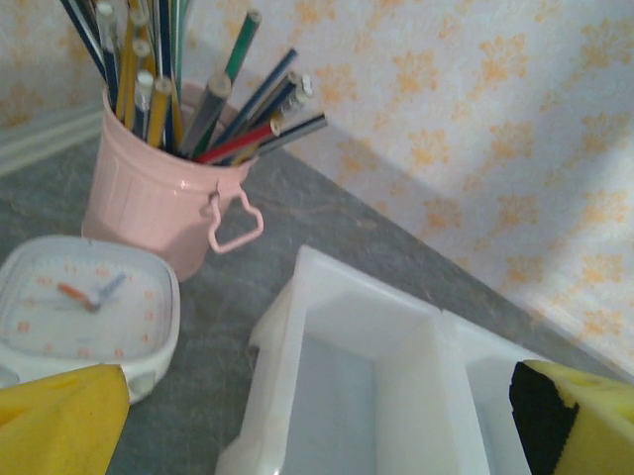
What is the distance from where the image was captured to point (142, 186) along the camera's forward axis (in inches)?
8.71

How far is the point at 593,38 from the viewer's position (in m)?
0.388

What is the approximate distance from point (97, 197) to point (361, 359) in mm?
232

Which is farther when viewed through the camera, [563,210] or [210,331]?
[563,210]

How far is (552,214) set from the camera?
1.610 feet

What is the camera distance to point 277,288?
339mm

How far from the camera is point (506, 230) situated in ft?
1.699

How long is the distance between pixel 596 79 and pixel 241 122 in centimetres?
39.4

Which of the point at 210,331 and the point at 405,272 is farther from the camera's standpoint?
the point at 405,272

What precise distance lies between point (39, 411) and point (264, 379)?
0.591 ft

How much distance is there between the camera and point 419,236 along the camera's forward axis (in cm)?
55.6

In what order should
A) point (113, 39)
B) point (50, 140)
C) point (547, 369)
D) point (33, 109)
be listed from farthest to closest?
1. point (33, 109)
2. point (50, 140)
3. point (113, 39)
4. point (547, 369)

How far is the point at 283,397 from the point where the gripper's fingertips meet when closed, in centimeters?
10.1

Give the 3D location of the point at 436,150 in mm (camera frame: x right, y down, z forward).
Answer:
(156, -110, 489)

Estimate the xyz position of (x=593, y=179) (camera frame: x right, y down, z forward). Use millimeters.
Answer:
(334, -70, 457)

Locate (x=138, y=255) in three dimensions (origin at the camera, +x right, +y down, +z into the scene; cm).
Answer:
(-11.0, 1.1, 24.6)

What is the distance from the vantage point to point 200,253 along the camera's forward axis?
0.936 ft

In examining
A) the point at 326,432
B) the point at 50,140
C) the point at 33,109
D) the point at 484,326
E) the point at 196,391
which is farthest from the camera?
the point at 484,326

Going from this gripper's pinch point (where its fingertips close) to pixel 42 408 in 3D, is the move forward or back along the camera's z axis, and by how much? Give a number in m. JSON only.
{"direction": "back", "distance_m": 0.024}

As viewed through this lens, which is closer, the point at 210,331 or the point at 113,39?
the point at 113,39

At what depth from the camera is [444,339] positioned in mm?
276

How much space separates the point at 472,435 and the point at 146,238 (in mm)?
231

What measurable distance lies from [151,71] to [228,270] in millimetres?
178

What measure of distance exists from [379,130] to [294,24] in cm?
16.1

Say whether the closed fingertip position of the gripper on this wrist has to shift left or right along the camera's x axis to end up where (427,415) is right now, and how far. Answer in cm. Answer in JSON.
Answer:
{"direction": "right", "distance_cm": 7.3}

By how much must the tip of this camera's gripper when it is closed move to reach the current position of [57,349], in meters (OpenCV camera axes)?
(-0.119, 0.017, 0.086)

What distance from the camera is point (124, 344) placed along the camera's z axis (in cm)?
20.5
